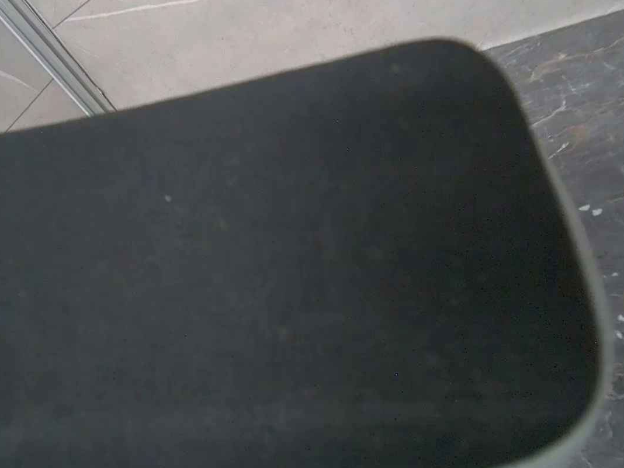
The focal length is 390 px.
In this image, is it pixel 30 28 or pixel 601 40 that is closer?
pixel 601 40

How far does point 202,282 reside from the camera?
7.2 centimetres

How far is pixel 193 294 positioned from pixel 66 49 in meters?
0.75

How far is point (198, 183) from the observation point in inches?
3.35

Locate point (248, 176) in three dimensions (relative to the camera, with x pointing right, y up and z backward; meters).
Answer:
(-0.014, 0.011, -0.085)

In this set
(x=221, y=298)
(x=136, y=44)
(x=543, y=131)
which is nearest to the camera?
(x=221, y=298)

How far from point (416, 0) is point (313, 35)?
0.405 feet

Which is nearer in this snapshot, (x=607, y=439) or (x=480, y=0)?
(x=607, y=439)

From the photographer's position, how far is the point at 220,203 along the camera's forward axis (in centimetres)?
8.2

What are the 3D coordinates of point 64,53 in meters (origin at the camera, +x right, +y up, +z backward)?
(-0.417, 0.282, -0.635)

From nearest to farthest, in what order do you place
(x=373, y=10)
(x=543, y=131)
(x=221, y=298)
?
1. (x=221, y=298)
2. (x=543, y=131)
3. (x=373, y=10)

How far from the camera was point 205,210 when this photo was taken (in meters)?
0.08

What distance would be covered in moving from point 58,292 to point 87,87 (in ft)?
2.40

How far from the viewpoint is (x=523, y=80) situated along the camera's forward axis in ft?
1.28

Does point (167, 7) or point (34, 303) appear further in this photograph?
point (167, 7)

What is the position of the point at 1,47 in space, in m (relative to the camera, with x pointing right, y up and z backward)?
(-0.485, 0.271, -0.578)

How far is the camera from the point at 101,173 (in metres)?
0.09

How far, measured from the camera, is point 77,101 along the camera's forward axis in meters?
0.67

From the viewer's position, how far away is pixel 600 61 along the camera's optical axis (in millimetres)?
366

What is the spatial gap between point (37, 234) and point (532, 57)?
444mm

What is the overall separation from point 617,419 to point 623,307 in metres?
0.06

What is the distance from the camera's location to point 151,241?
77 millimetres

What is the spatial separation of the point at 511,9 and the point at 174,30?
41.5 cm
